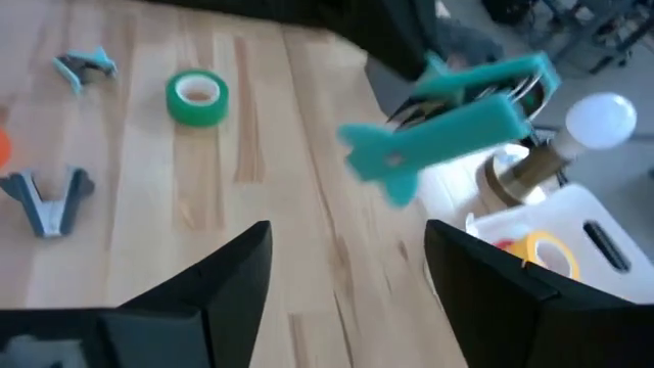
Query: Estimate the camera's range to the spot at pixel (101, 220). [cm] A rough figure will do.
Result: Approximately 27 cm.
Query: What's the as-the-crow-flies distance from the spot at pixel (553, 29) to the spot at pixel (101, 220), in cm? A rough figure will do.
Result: Approximately 356 cm.
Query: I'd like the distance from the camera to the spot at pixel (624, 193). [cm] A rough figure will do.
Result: Approximately 183 cm.
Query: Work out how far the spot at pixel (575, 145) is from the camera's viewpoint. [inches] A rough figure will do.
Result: Approximately 14 in.
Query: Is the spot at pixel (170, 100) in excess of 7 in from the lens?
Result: Yes.
